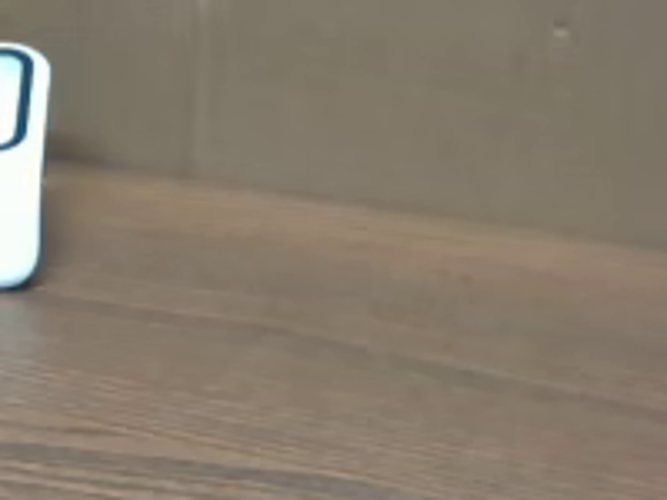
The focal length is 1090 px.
the point at (45, 15) camera distance: 62.6 cm.
distance from the point at (595, 458) to the point at (628, 131): 22.5 cm.
the point at (465, 488) range from camera: 42.0 cm.
the point at (341, 238) z-depth: 60.2 cm.
camera range to the point at (628, 131): 61.1 cm.
further back: the point at (595, 458) or the point at (381, 25): The point at (381, 25).
line length the point at (48, 231) to the point at (381, 25): 21.4 cm.
measured depth of the point at (48, 231): 56.9 cm.
